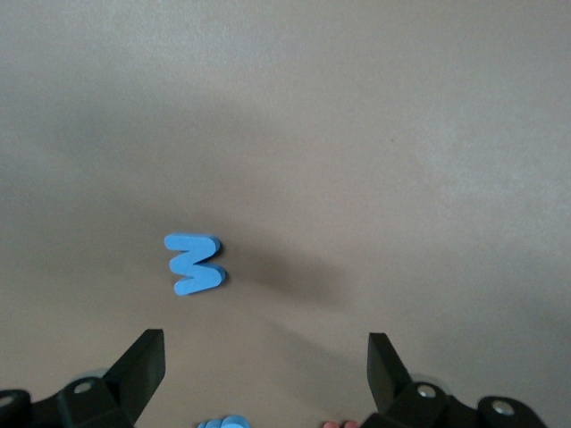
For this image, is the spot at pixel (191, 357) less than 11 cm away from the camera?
No.
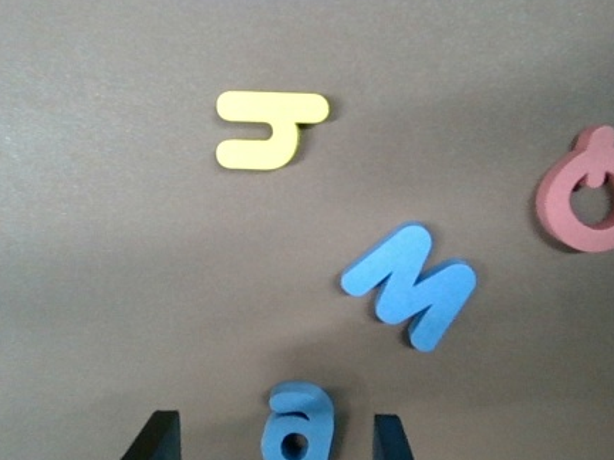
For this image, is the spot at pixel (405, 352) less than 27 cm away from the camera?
Yes.
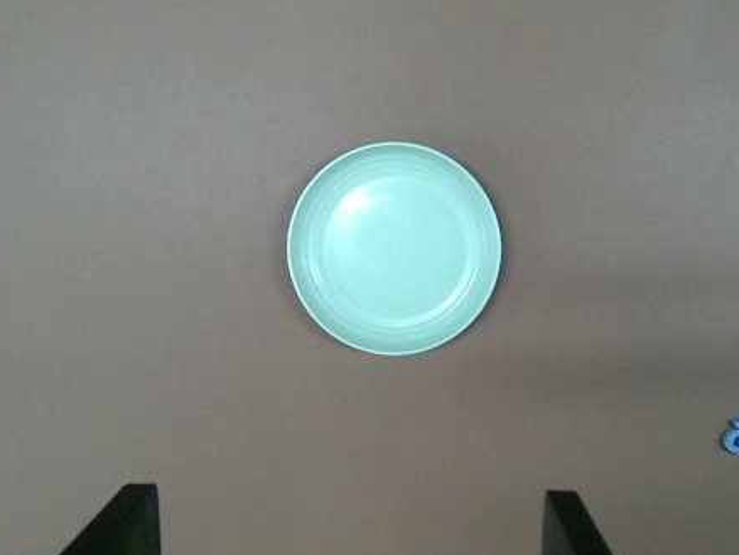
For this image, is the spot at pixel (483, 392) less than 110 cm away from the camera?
Yes.
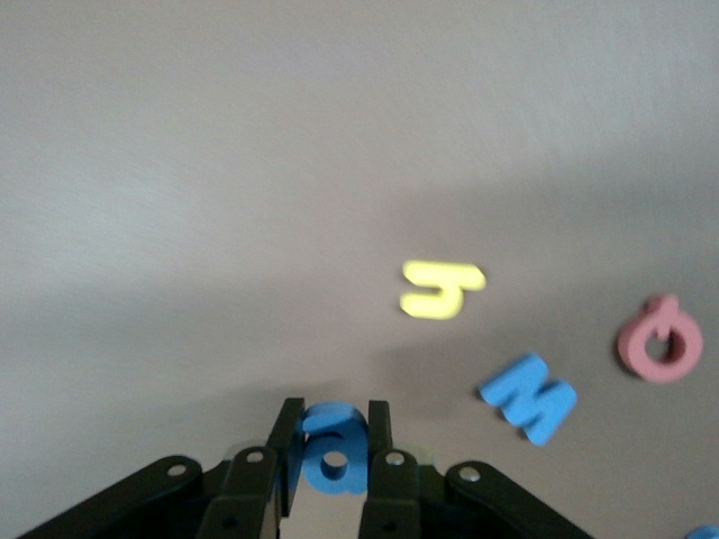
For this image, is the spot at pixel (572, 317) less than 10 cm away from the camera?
No.
